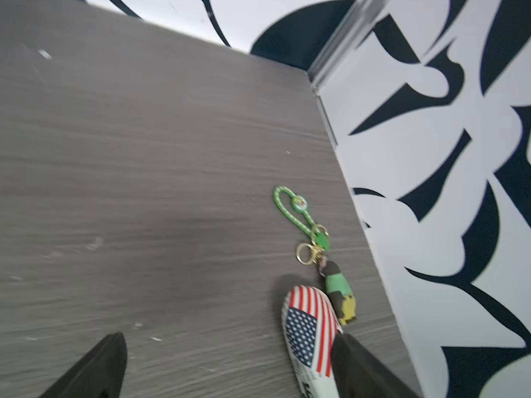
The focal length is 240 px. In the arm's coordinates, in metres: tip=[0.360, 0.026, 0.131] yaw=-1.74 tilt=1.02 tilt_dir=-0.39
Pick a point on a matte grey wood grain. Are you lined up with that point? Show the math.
Matte grey wood grain: at (93, 168)
Where the gripper would land if lowered straight down: (185, 350)
Gap right in the picture ~ -0.106 m
Gap up in the picture ~ 0.145 m
Picture right, in the arm's axes = (cos(yaw), sin(yaw)) = (cos(-1.74), sin(-1.74)) = (-0.168, -0.986)
Picture up, in the arm's axes = (-sin(yaw), cos(yaw)) = (0.986, -0.168)
Move = gap right * picture right + gap up * picture up = -0.106 * (-0.168, -0.986) + 0.145 * (0.986, -0.168) = (0.161, 0.080) m
Target = tip + move = (0.360, 0.026) + (0.161, 0.080) = (0.521, 0.106) m
Distance to move = sqrt(0.161**2 + 0.080**2) = 0.180 m
Lined up (within 0.02 m)? 0.180 >= 0.02, so no
